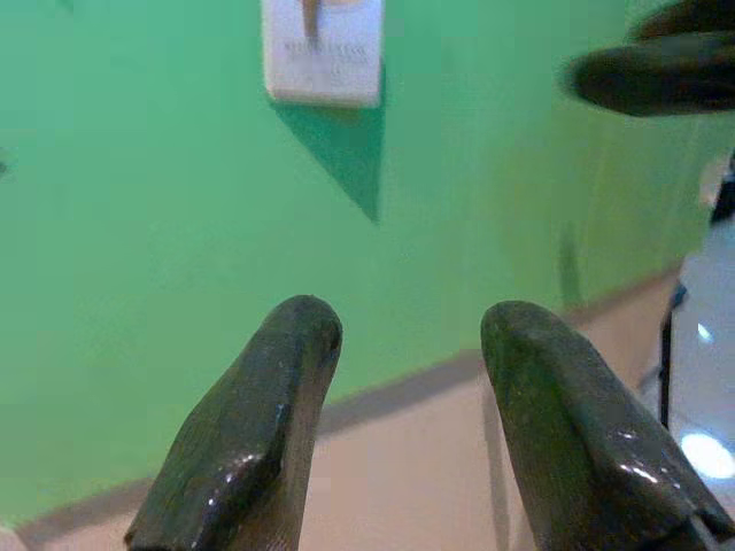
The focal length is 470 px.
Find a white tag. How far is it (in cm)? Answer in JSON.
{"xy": [330, 68], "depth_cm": 19.7}
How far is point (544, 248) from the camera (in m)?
0.338
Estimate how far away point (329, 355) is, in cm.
9.3
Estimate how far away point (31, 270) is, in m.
0.195
